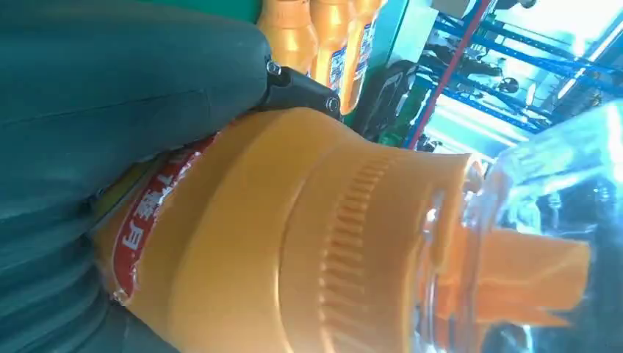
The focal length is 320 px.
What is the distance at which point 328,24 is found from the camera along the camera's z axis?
1.258 ft

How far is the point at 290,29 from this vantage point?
327 millimetres
